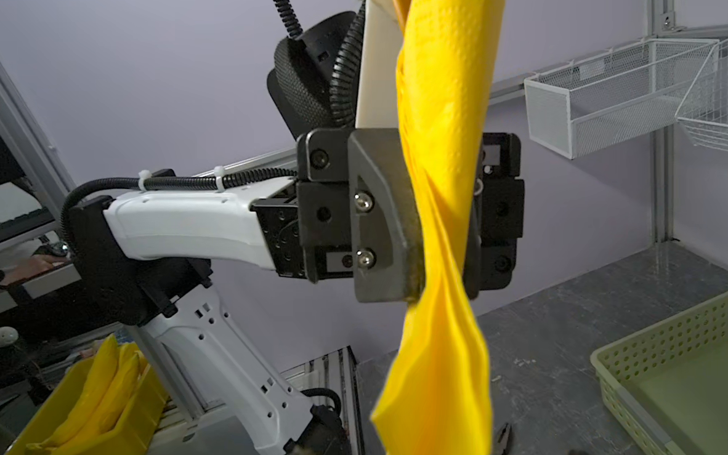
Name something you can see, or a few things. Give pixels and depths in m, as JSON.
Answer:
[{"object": "pale green basket", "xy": [672, 324], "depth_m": 0.506}]

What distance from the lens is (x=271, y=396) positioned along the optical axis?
482 millimetres

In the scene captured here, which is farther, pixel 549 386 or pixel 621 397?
pixel 549 386

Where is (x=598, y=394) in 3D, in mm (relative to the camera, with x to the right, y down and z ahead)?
(343, 229, 549)

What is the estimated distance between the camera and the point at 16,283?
807mm

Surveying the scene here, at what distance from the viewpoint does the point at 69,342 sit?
1192 mm

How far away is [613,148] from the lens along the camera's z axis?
763 millimetres

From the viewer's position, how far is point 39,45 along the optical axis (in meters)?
0.66

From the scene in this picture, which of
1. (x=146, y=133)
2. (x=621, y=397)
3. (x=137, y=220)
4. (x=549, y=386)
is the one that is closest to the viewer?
(x=137, y=220)

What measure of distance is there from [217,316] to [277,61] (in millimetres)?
303

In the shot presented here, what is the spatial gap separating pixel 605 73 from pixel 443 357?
798 mm

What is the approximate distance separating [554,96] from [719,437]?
18.97 inches

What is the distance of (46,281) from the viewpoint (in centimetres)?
81.8

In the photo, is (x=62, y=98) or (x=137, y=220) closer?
(x=137, y=220)

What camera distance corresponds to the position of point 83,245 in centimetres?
40.8

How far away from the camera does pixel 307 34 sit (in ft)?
0.79

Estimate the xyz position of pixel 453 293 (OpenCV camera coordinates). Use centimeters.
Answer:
(2.0, 1.3, 8.6)

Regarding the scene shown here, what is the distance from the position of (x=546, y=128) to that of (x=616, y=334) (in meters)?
0.34
